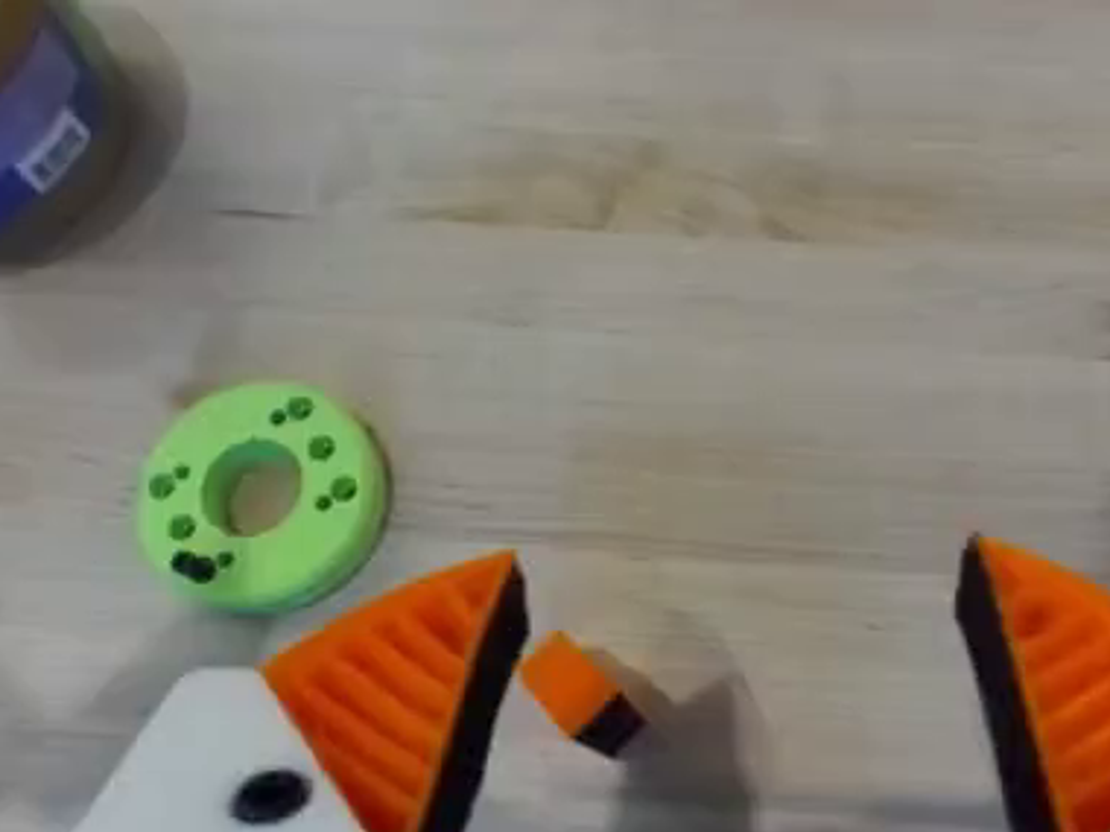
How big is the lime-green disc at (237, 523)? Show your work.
Actual span ≈ 8.7 cm
Opposite edges: (175, 586), (346, 415)
Span in pixels = √((346 - 175)² + (586 - 415)²) = 242 px
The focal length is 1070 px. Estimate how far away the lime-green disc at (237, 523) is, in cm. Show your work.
Depth = focal length × actual span / span in pixels = 1070 × 8.7 / 242 = 38.5 cm
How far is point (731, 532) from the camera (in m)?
0.407
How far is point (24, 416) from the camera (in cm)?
43.0
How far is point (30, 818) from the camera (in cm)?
38.4
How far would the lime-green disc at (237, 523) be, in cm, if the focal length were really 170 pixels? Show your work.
Depth = focal length × actual span / span in pixels = 170 × 8.7 / 242 = 6.1 cm
